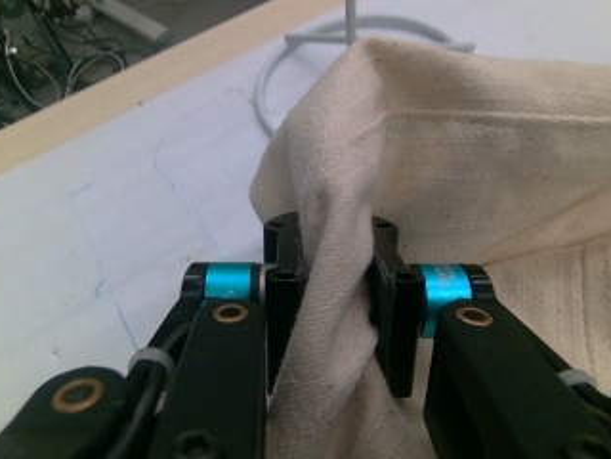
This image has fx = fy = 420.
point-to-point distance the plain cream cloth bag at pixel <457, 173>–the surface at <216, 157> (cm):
15.0
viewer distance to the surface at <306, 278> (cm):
9.2
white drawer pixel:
Not visible.
